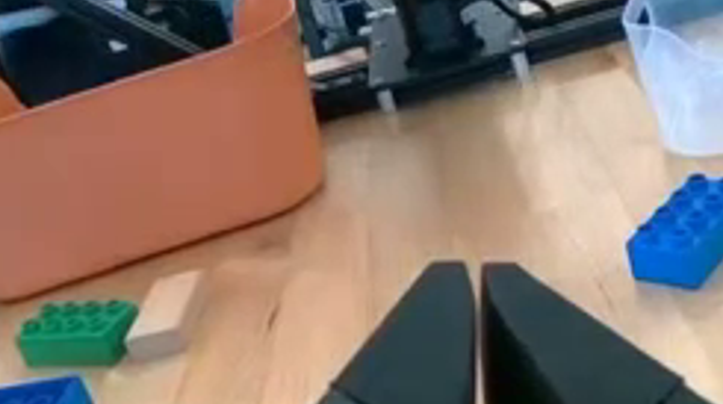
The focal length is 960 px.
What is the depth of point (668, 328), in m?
0.388
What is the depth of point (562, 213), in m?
0.504
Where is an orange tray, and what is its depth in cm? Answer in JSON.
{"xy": [54, 190], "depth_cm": 56.5}
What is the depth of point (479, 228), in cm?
51.6
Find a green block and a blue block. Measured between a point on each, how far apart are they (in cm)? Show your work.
Green block: at (75, 334), depth ≈ 49.4 cm
Blue block: at (683, 240), depth ≈ 41.1 cm
Offset across the image ≈ 29.5 cm
Depth offset = 49.4 - 41.1 = 8.3 cm
Straight-line distance = sqrt(offset across the image^2 + depth offset^2) = sqrt(29.5^2 + 8.3^2) = 30.6 cm
